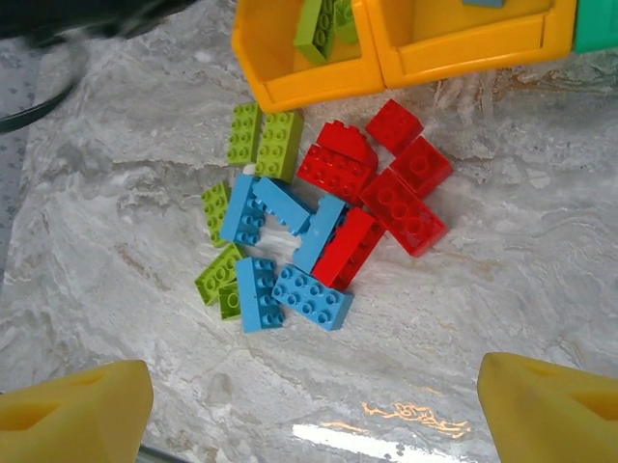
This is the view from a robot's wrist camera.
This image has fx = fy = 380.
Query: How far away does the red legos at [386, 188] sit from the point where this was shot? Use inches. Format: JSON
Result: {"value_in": 11.2}
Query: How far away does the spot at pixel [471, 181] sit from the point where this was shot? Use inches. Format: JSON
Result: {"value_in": 10.9}
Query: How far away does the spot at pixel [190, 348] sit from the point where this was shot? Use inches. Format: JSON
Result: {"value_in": 15.4}
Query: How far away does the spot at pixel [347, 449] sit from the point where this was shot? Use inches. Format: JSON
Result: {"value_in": 11.4}
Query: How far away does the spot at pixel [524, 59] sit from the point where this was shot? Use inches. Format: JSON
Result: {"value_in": 9.5}
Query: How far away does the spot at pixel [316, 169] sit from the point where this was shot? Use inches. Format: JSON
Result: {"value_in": 12.7}
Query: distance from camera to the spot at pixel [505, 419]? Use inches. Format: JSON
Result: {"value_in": 3.2}
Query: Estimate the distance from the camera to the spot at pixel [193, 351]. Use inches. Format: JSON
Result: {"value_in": 15.2}
